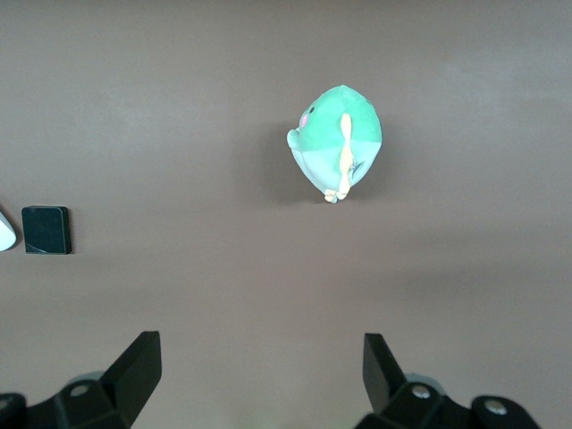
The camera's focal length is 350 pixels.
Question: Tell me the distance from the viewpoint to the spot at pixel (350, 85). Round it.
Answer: about 22 inches

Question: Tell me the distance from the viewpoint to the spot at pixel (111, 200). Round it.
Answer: about 24 inches

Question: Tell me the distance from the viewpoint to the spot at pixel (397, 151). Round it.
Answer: about 23 inches

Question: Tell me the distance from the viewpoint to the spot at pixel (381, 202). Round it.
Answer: about 23 inches

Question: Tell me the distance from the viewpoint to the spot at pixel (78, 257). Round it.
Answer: about 24 inches

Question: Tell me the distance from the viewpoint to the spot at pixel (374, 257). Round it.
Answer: about 24 inches

